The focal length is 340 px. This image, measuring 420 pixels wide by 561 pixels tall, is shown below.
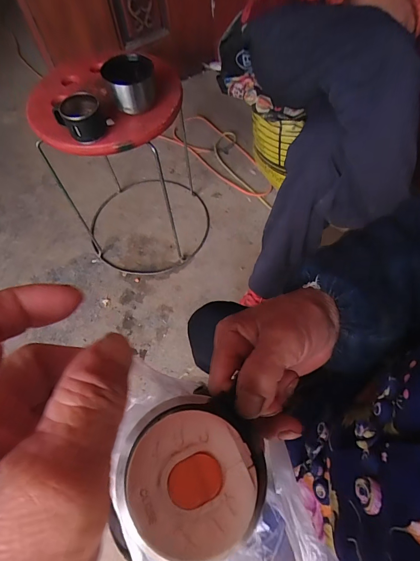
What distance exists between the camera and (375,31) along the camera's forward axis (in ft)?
1.77

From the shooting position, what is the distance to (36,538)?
71 mm

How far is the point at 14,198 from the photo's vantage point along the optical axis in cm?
117.0

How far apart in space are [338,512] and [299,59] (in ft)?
2.52

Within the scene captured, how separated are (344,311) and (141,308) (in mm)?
775

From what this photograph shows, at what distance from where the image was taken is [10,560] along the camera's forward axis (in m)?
0.07

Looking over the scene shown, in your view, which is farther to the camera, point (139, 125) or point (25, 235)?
point (25, 235)

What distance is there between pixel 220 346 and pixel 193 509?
96mm

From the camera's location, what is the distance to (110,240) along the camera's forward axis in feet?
3.50

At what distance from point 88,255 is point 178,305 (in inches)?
13.52

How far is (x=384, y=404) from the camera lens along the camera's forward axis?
0.659 feet

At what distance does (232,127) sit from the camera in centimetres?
138.8

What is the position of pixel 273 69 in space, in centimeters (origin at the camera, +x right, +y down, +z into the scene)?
(14.3, -47.3, 75.4)

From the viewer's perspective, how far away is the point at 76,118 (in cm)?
57.2

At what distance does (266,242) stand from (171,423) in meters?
0.70

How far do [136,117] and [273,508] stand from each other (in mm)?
652

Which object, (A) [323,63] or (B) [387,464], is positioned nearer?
(B) [387,464]

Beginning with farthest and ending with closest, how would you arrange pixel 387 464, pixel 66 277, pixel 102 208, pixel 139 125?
1. pixel 102 208
2. pixel 66 277
3. pixel 139 125
4. pixel 387 464

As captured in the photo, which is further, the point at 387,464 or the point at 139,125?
the point at 139,125

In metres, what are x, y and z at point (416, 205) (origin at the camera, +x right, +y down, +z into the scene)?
(0.181, -0.065, 0.293)

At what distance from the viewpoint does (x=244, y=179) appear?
3.842 ft

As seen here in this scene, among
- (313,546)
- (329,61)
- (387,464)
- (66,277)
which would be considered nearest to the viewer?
(387,464)

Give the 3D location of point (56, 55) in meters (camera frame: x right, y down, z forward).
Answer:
(-0.536, -0.783, 1.170)
